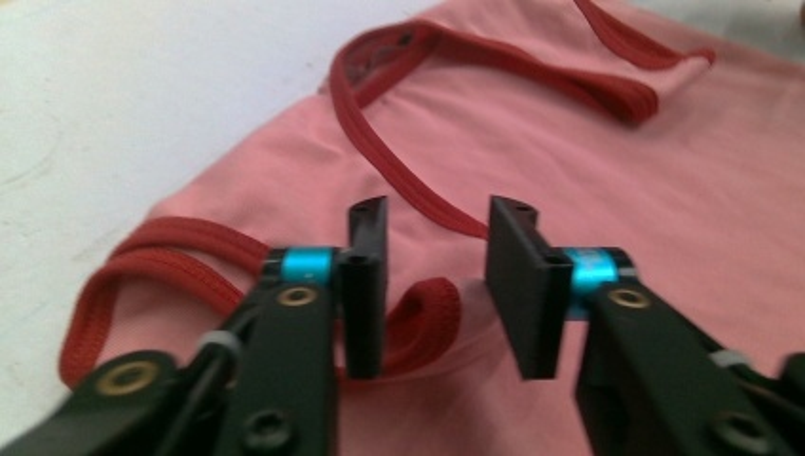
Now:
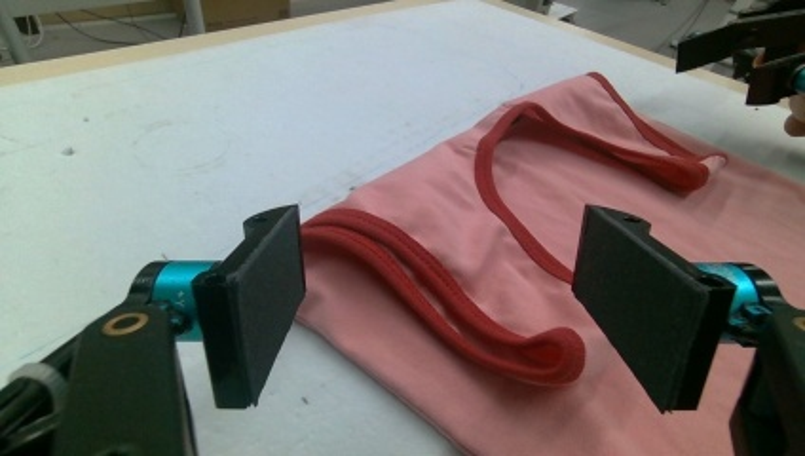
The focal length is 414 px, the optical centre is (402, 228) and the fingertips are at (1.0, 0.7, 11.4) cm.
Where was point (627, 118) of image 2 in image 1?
[580, 16]
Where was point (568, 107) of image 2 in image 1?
[500, 8]
